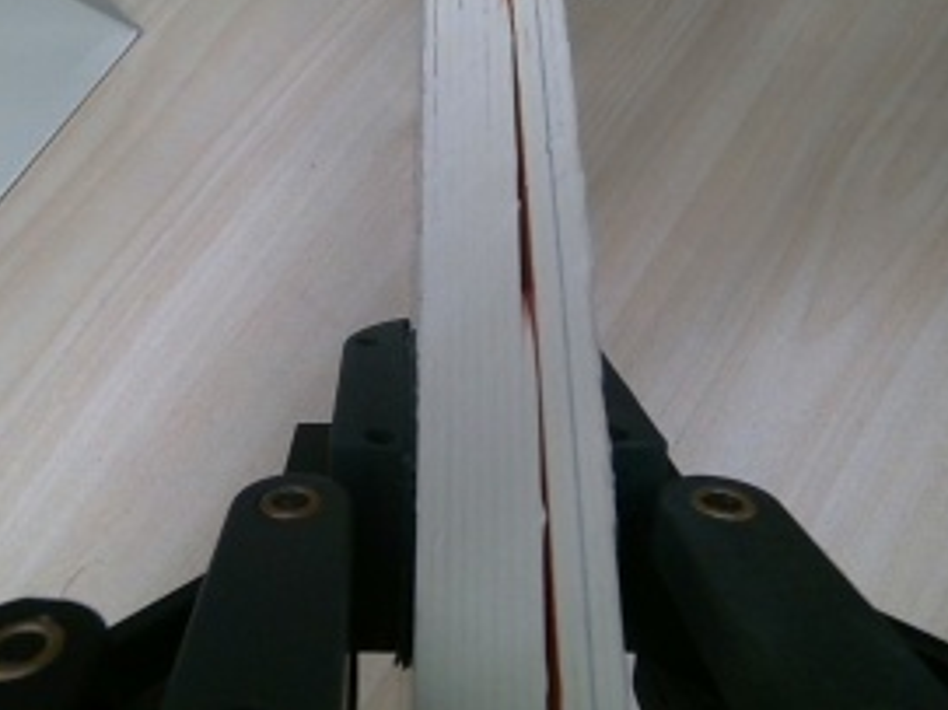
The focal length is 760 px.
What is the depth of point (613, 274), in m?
0.202
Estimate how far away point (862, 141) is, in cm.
21.2
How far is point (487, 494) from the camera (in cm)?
7.2
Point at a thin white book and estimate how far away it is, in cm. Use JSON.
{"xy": [519, 645], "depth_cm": 6.6}
